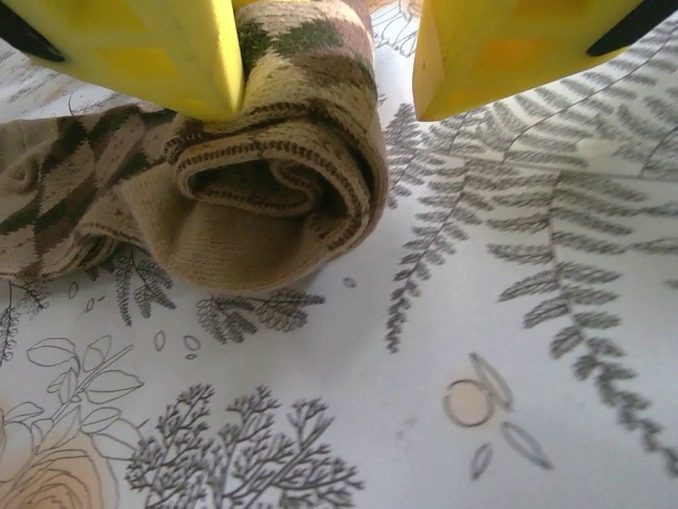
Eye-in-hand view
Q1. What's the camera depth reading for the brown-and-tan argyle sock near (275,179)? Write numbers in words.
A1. Four inches

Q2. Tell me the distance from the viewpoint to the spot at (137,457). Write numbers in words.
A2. Three inches

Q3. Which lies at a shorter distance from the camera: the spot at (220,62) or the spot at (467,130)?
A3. The spot at (220,62)

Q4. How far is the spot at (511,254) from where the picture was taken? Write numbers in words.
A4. Three inches

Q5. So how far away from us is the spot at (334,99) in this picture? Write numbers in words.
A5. Three inches

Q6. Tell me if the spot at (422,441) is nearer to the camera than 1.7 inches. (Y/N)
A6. N

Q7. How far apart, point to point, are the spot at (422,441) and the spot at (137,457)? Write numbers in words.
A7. Two inches

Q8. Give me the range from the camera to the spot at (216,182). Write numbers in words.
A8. Four inches

